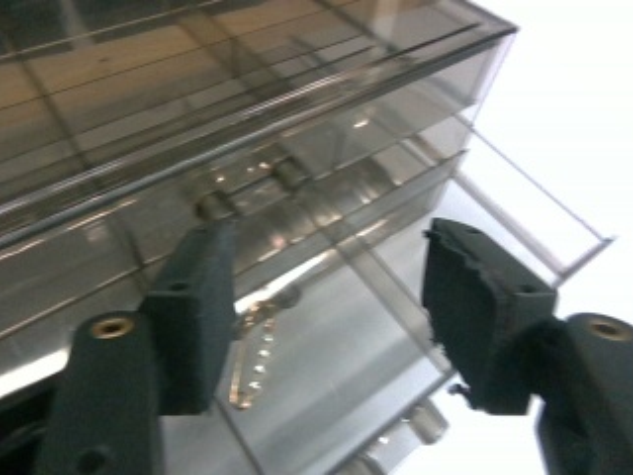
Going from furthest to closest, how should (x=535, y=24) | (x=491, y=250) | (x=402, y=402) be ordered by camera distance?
(x=535, y=24) → (x=402, y=402) → (x=491, y=250)

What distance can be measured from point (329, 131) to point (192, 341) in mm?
81

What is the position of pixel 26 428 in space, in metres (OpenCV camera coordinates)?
(-0.043, 0.028, 0.061)

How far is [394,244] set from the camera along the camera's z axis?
227 millimetres

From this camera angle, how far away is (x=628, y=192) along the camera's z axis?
10.65 inches

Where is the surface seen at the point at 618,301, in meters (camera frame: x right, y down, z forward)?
(0.150, 0.032, 0.222)

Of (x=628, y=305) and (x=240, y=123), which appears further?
(x=628, y=305)

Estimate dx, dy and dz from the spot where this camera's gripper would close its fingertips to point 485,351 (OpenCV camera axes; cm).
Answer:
(2.8, 1.3, -3.5)

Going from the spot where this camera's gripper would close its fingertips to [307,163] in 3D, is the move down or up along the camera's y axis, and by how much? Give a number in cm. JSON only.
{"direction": "up", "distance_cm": 3.1}

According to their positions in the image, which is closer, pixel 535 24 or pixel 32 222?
pixel 32 222

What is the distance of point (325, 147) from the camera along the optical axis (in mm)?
137

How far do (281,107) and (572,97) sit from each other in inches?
11.51

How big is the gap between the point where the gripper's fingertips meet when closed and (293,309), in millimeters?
91

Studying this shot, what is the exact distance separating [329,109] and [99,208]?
0.07 meters

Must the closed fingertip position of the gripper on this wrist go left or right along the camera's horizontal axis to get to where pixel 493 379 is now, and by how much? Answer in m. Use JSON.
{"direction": "right", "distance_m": 0.029}

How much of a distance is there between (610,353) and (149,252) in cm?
10.7

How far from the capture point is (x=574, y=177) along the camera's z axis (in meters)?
0.27

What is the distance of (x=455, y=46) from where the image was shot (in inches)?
5.79

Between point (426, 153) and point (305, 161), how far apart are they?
0.229ft

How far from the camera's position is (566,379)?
0.07 meters

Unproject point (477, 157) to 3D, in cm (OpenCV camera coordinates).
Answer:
(10.1, -5.0, 27.6)

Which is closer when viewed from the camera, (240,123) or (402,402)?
(240,123)

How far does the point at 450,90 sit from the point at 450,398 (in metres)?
0.12

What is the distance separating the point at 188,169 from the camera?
0.10m

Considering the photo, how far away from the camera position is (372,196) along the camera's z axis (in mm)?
175

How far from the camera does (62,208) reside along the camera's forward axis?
0.09m

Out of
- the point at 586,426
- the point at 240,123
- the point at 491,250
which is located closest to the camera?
the point at 586,426
